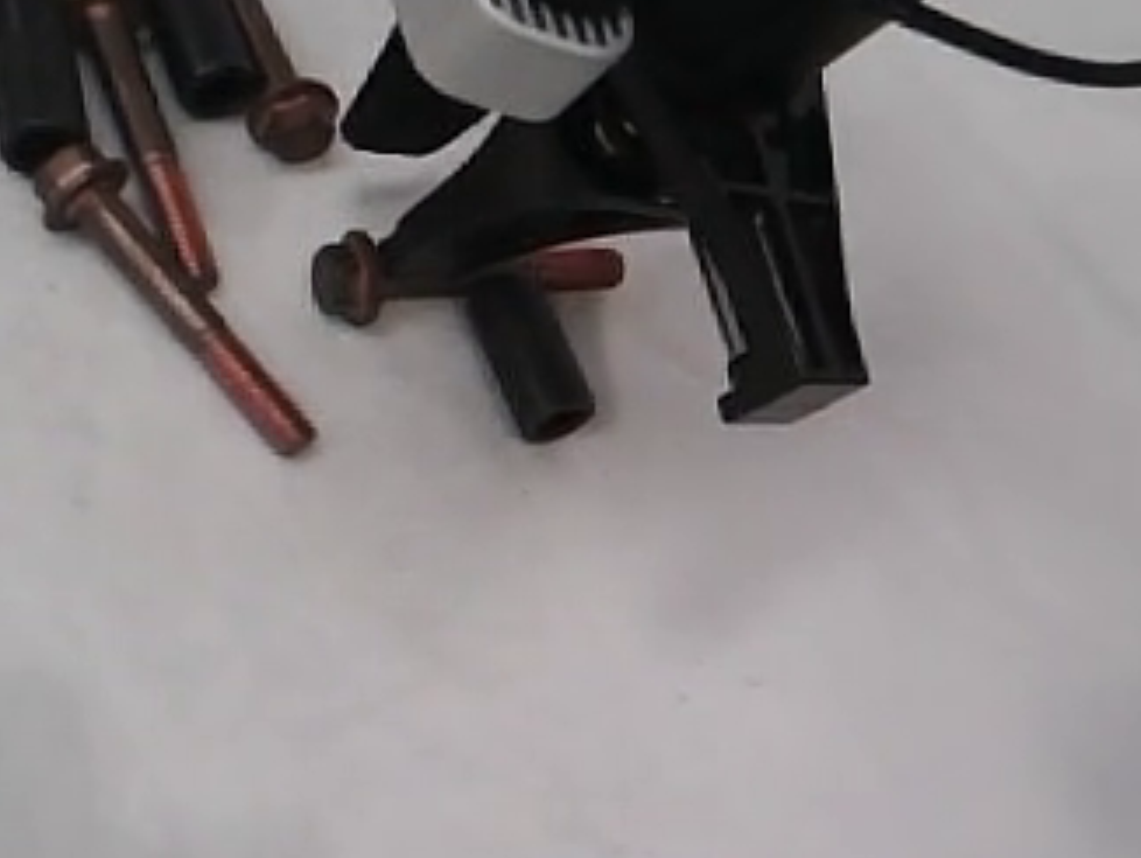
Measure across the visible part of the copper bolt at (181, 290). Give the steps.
Real span ≈ 6.6 cm
Edge pixels: (49, 160), (296, 403)
Span in pixels = √((296 - 49)² + (403 - 160)²) = 346 px
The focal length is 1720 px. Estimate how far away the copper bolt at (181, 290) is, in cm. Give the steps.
Depth = focal length · real span / span in pixels = 1720 · 6.6 / 346 = 32.8 cm
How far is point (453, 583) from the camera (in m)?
0.353
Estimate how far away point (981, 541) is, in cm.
41.8
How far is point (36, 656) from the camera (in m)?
0.313
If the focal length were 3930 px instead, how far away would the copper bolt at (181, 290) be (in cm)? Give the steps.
Depth = focal length · real span / span in pixels = 3930 · 6.6 / 346 = 75.0 cm
